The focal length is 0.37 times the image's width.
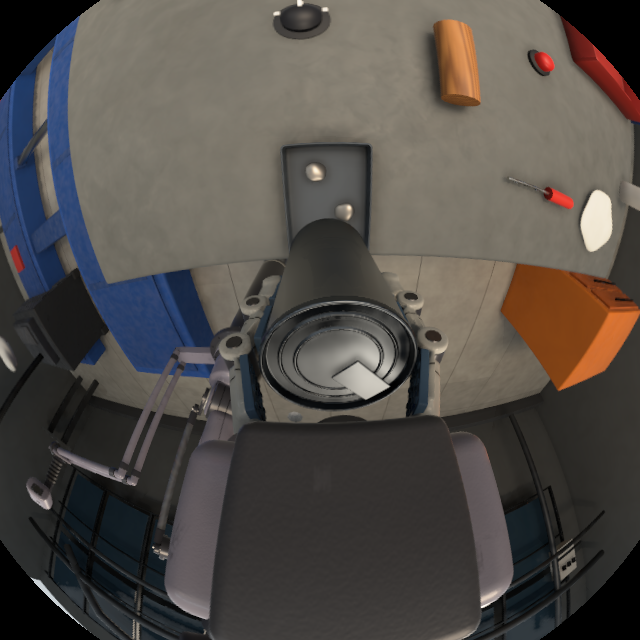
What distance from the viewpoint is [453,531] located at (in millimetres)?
16

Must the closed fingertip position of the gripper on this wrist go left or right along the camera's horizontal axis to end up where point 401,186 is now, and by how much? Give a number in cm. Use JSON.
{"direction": "right", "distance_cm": 13.5}

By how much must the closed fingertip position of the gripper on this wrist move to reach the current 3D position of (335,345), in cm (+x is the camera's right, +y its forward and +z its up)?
(-0.1, -5.5, -2.0)

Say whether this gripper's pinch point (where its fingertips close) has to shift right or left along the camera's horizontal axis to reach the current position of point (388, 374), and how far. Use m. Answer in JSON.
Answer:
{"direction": "right", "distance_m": 0.022}

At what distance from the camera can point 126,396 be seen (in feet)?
8.345

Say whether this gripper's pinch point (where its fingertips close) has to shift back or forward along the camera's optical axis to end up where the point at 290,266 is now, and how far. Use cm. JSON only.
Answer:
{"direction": "back", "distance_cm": 2.5}

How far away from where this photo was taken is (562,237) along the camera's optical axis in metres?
0.348

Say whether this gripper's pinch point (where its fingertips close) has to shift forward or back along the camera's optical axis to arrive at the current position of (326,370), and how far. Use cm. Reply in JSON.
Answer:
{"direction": "back", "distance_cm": 4.6}

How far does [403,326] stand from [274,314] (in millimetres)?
46

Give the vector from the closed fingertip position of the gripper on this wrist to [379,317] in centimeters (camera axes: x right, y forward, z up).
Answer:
(1.3, -6.2, -1.0)

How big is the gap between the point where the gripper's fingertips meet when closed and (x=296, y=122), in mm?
342

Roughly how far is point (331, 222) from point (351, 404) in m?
0.121

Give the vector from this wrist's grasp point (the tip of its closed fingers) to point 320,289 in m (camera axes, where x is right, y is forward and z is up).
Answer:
(-0.007, -0.062, -0.001)

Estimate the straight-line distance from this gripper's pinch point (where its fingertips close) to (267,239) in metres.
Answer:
0.323

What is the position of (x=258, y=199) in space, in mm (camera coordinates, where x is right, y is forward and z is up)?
(-108, 365, 212)

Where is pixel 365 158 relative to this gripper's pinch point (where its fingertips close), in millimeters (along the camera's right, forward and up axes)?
(68, 177, 254)

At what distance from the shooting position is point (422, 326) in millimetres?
102

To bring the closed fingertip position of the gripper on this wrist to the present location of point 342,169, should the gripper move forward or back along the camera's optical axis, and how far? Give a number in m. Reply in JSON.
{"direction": "forward", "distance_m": 0.191}

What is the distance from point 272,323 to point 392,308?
0.131 feet

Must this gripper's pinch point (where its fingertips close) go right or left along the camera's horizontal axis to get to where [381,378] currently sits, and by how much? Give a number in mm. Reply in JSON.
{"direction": "right", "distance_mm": 19}
